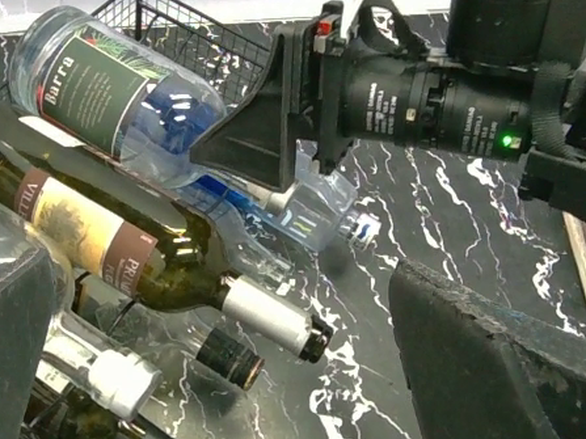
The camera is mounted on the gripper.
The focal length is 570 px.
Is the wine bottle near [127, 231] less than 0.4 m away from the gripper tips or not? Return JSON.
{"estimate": true}
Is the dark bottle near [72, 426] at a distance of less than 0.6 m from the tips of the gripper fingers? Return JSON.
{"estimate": true}
